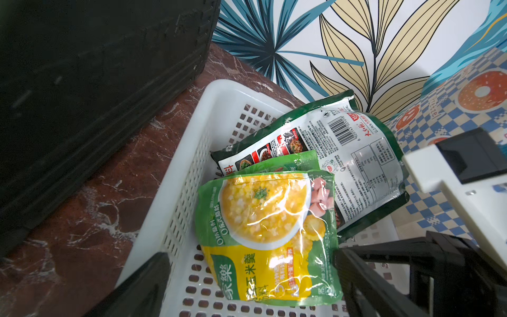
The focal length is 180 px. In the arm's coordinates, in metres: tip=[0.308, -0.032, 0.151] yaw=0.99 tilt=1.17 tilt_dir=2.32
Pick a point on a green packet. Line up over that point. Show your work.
Green packet: pixel (266, 223)
Spot straight below the gripper: (193, 277)
Error right in the image ≈ 0.044 m
Error up in the image ≈ 0.039 m
Image right, in the arm's axes = (cos(yaw), sin(yaw)) = (cos(0.99), sin(0.99)) = (0.549, 0.836)
Image up, in the arm's axes = (-sin(yaw), cos(yaw)) = (-0.836, 0.549)
Move = error right × image right + error up × image up = 0.044 × (0.549, 0.836) + 0.039 × (-0.836, 0.549) = (-0.008, 0.058) m
New position = tip + move = (0.308, -0.032) + (-0.008, 0.058) = (0.300, 0.026) m
Distance to move = √((-0.008)² + 0.058²) = 0.059 m
Lined up before moving (within 0.02 m)? 0.059 ≥ 0.02, so no
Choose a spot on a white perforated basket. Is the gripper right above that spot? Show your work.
White perforated basket: pixel (233, 111)
Spot straight below the gripper: (193, 277)
Error right in the image ≈ 0.000 m
Error up in the image ≈ 0.170 m
Image right, in the arm's axes = (cos(yaw), sin(yaw)) = (cos(0.99), sin(0.99)) = (0.549, 0.836)
Image up, in the arm's axes = (-sin(yaw), cos(yaw)) = (-0.836, 0.549)
Move = error right × image right + error up × image up = 0.000 × (0.549, 0.836) + 0.170 × (-0.836, 0.549) = (-0.142, 0.093) m
New position = tip + move = (0.308, -0.032) + (-0.142, 0.093) = (0.166, 0.061) m
Distance to move = √((-0.142)² + 0.093²) = 0.170 m
Lined up (within 0.02 m)? 0.170 ≥ 0.02, so no
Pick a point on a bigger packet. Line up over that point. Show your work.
Bigger packet: pixel (354, 143)
Spot straight below the gripper: (193, 277)
Error right in the image ≈ 0.132 m
Error up in the image ≈ 0.122 m
Image right, in the arm's axes = (cos(yaw), sin(yaw)) = (cos(0.99), sin(0.99)) = (0.549, 0.836)
Image up, in the arm's axes = (-sin(yaw), cos(yaw)) = (-0.836, 0.549)
Move = error right × image right + error up × image up = 0.132 × (0.549, 0.836) + 0.122 × (-0.836, 0.549) = (-0.030, 0.177) m
New position = tip + move = (0.308, -0.032) + (-0.030, 0.177) = (0.278, 0.145) m
Distance to move = √((-0.030)² + 0.177²) = 0.180 m
Lined up before moving (within 0.02 m)? 0.180 ≥ 0.02, so no
